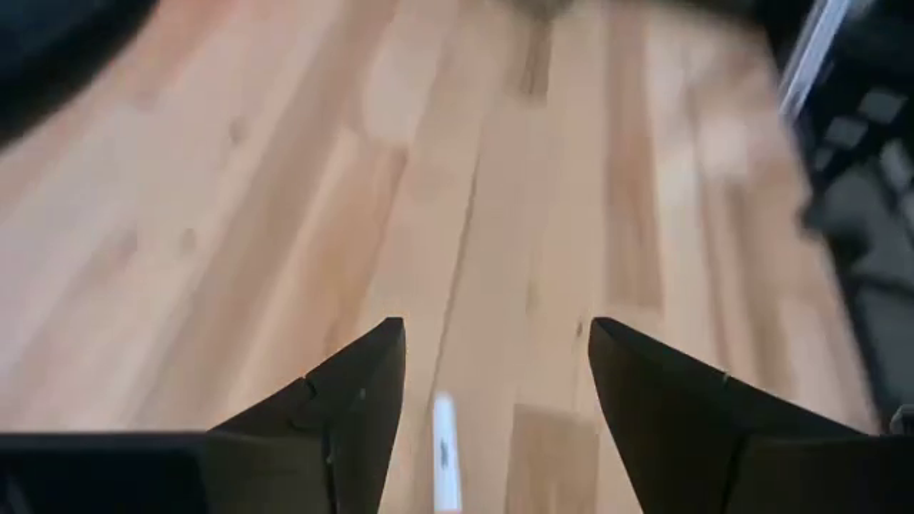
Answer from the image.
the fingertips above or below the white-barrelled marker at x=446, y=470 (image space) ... Above
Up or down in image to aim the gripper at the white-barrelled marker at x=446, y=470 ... Down
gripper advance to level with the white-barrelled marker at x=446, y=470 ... 0.064 m
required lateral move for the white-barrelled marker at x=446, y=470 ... Left
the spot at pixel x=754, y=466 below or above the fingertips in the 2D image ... Below
